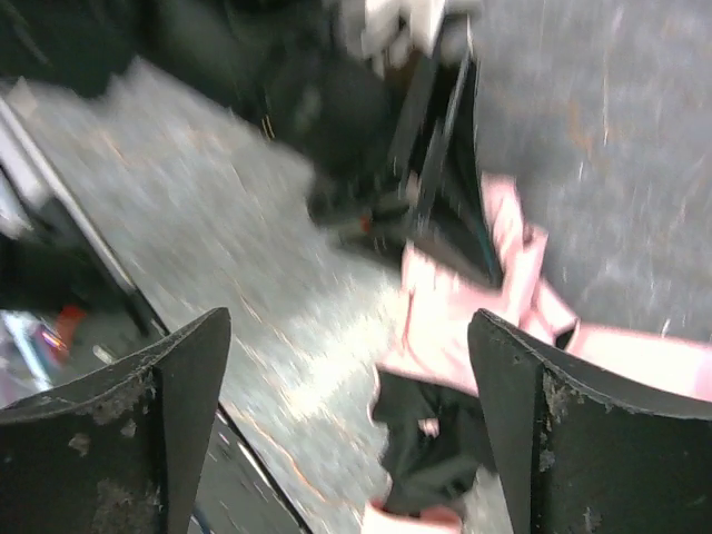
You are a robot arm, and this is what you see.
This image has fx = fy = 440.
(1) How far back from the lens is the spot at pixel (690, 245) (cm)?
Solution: 23.7 cm
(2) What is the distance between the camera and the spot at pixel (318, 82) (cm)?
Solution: 17.5 cm
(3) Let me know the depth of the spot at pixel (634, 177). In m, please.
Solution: 0.252 m
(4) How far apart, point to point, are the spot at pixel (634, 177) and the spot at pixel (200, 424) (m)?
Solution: 0.263 m
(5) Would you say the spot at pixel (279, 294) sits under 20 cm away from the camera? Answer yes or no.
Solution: No
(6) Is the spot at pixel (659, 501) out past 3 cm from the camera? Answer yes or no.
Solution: Yes
